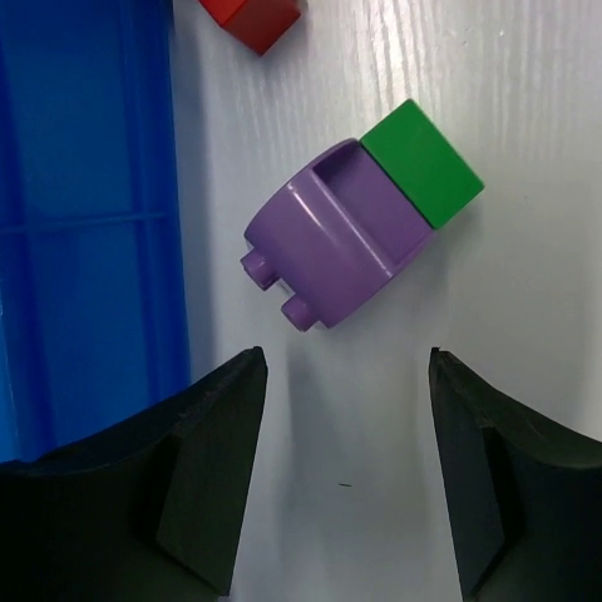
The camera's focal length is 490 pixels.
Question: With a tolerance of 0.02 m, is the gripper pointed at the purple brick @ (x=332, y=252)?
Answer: No.

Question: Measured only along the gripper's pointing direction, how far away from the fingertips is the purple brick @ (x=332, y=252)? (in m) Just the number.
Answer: 0.01

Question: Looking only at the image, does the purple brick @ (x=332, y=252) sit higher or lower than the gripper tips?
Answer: Higher.

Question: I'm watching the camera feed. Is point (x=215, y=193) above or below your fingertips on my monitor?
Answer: Above.

